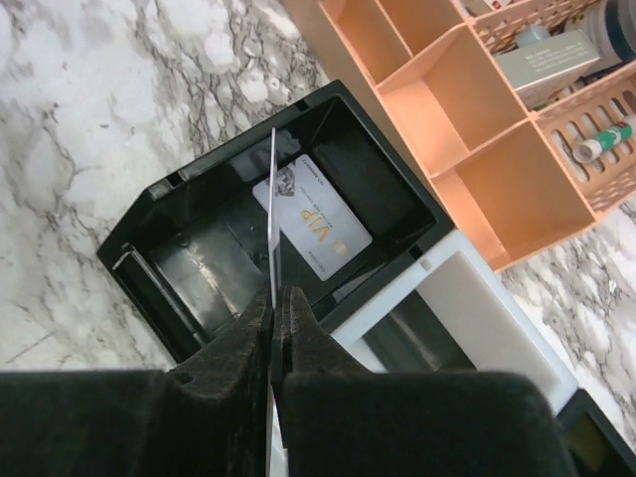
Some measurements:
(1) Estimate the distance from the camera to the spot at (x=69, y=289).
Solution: Depth: 0.27 m.
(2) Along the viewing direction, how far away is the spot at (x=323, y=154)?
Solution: 0.32 m or so.
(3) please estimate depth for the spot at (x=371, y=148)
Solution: The depth is 0.28 m.
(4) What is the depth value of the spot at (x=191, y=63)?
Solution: It's roughly 0.33 m from the lens.
